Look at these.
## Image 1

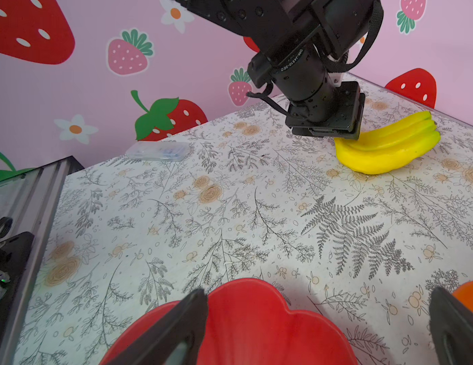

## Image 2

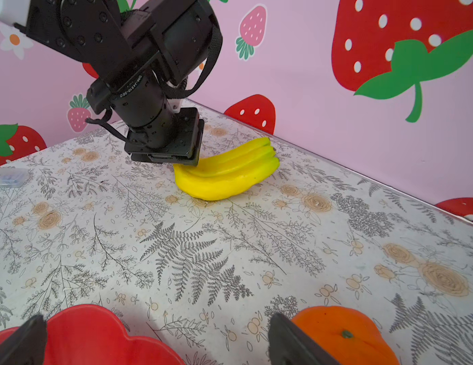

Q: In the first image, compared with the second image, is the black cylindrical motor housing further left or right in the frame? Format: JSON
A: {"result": "right"}
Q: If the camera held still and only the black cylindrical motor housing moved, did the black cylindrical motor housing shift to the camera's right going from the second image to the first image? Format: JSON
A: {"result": "yes"}
